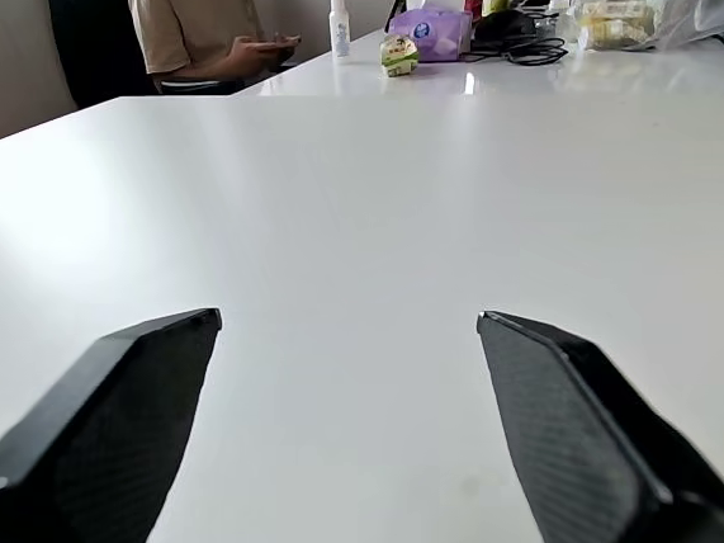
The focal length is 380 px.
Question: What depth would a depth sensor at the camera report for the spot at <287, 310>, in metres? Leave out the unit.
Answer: 0.183

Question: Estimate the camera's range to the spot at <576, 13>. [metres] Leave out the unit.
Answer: 0.653

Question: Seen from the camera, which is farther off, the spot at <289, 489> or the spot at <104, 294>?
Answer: spot at <104, 294>

